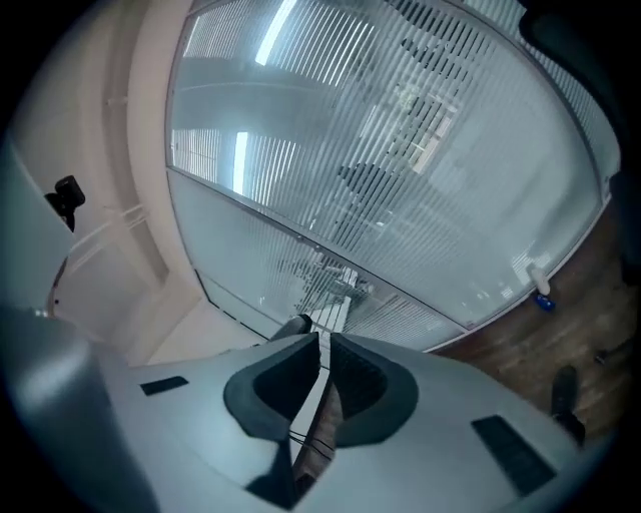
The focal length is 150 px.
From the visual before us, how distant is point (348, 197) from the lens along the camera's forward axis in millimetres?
479

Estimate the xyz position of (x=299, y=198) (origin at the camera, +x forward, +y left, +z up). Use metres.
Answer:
(0.538, 0.083, 0.216)

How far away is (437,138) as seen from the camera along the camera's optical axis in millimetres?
286

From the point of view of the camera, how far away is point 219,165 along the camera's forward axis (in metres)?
0.56

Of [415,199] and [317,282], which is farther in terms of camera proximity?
[317,282]

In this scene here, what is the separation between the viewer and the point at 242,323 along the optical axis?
1857 millimetres

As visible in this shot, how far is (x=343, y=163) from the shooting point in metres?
0.42

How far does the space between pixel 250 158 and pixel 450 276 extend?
90.5 cm

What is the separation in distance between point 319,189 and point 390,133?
0.914 feet

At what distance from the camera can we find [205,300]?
191.7 cm

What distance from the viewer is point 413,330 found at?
72.8 centimetres

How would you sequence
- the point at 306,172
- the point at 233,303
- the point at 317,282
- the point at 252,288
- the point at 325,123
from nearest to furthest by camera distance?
the point at 325,123 → the point at 306,172 → the point at 317,282 → the point at 252,288 → the point at 233,303

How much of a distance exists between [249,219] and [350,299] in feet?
2.07

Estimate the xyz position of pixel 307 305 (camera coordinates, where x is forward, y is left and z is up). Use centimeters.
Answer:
(92.4, 9.1, -30.3)

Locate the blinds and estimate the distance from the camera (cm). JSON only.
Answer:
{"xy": [402, 150], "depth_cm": 34.3}

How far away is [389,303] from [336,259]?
1.109 ft

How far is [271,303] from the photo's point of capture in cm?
109.0

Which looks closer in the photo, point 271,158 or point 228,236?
point 271,158
